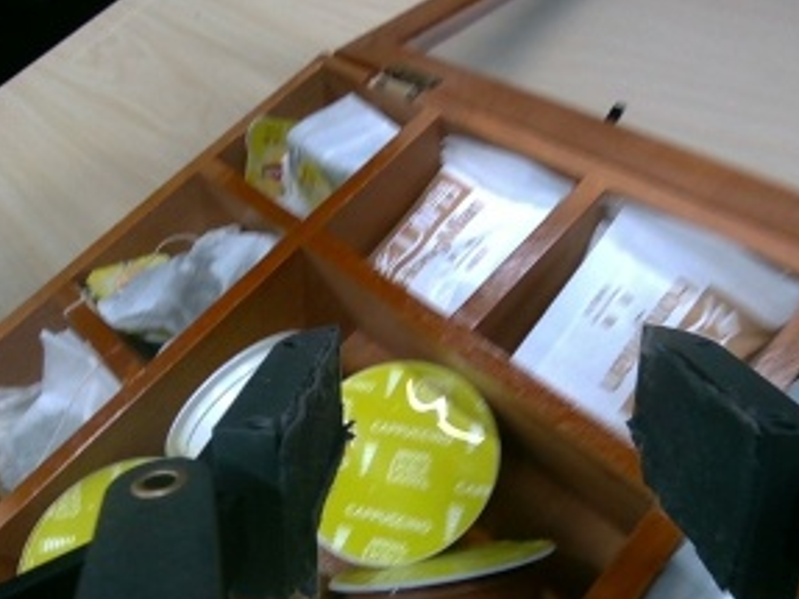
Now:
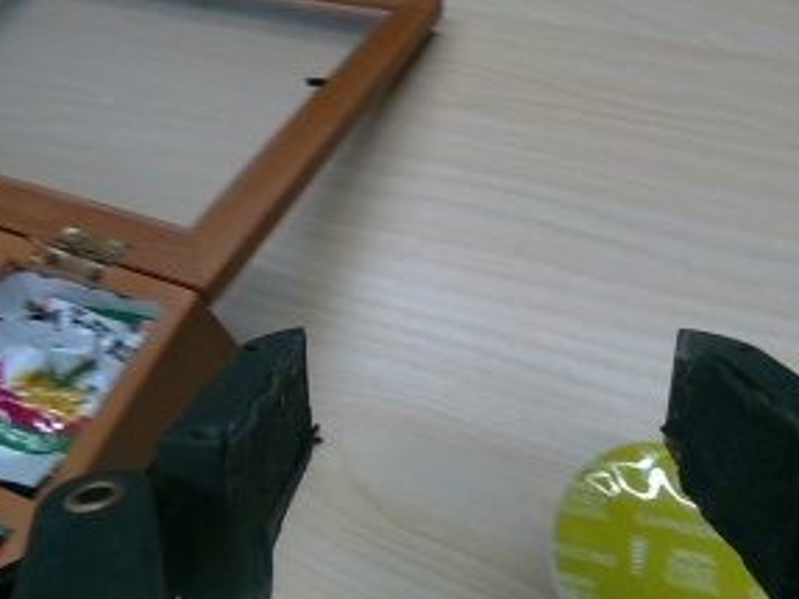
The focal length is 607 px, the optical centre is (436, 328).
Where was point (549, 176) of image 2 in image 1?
out of view
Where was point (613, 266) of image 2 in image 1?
out of view
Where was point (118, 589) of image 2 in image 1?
on the gripper
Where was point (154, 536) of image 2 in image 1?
on the gripper
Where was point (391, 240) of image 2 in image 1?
out of view
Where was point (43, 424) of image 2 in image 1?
out of view
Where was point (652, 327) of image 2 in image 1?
out of view
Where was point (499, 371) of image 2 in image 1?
out of view
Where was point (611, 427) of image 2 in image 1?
out of view
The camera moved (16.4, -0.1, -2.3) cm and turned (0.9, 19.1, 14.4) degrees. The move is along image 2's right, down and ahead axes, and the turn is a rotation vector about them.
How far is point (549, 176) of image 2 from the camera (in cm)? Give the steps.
Match in image 1: out of view, so can't triangulate
Estimated depth: about 24.3 cm
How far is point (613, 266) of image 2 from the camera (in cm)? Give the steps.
Match in image 1: out of view, so can't triangulate
Estimated depth: about 22.0 cm
